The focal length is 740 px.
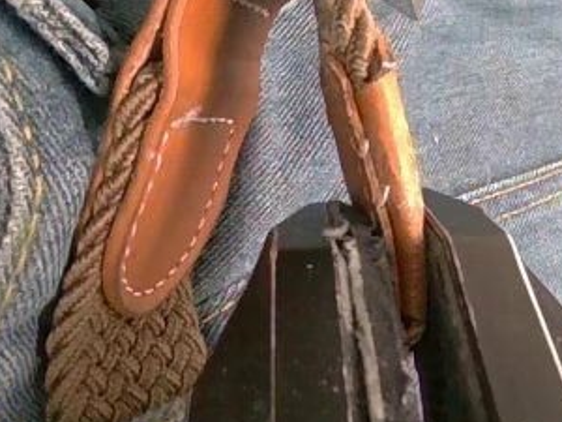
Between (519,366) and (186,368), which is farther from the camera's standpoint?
(186,368)

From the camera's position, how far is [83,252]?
0.100 meters

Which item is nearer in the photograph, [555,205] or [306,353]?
[306,353]

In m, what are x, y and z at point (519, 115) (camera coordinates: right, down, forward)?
(0.069, -0.028, 0.210)

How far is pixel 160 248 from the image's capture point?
10.6 centimetres

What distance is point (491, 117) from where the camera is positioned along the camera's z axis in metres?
0.204

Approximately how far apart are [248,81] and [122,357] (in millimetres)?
45

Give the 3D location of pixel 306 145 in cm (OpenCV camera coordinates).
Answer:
(0.5, -1.3, 15.0)

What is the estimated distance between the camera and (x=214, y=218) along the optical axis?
0.383ft

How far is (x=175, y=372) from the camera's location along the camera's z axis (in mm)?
104

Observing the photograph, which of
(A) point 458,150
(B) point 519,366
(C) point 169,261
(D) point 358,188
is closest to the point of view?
(B) point 519,366

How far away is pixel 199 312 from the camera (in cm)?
12.0

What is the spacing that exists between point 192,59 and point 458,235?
0.045m

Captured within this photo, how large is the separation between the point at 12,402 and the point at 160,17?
53 millimetres

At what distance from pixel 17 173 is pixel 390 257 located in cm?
5.0

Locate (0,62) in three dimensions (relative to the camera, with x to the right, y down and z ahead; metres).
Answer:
(-0.038, -0.020, 0.102)

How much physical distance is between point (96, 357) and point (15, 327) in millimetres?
11

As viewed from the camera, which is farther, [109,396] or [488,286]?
[109,396]

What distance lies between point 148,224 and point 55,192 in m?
0.013

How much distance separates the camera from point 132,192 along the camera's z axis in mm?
100

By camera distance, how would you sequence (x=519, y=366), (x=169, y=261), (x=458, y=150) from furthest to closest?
(x=458, y=150) → (x=169, y=261) → (x=519, y=366)

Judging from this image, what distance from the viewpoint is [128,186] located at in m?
0.100

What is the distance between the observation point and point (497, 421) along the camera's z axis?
6.1 cm
